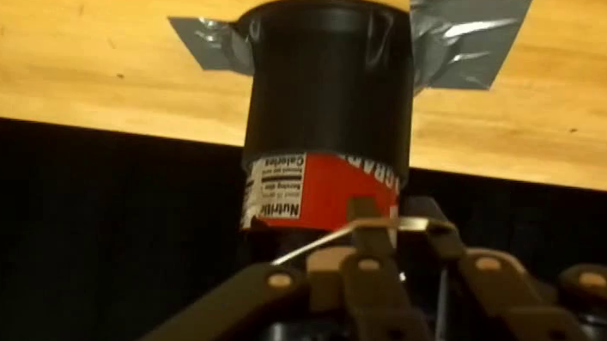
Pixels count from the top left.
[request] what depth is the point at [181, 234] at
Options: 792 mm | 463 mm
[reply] 792 mm
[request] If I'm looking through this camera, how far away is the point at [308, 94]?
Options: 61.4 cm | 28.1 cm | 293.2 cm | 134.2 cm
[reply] 28.1 cm
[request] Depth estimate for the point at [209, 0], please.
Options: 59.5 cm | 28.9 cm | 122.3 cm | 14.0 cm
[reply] 28.9 cm
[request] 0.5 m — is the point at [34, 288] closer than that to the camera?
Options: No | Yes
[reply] No
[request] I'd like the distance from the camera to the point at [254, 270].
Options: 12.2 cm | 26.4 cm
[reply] 12.2 cm
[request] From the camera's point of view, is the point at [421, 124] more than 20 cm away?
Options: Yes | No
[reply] Yes
